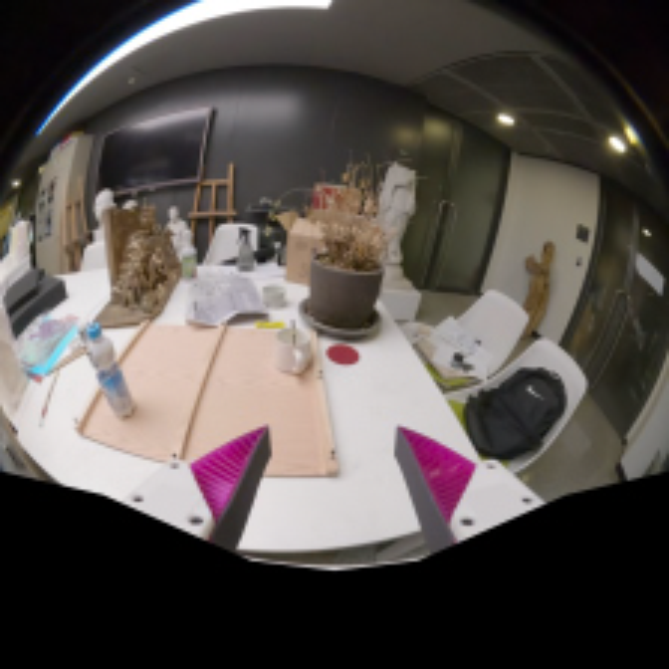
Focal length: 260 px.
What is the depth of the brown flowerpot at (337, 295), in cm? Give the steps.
True size ≈ 19.4 cm
Edges: (310, 292), (375, 301)
Size in pixels = √((375 - 310)² + (301 - 292)²) = 66 px
Distance = focal length · true size / size in pixels = 260 · 19.4 / 66 = 76.4 cm
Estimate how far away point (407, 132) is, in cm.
222.2
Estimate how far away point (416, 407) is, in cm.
57.4
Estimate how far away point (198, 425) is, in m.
0.434
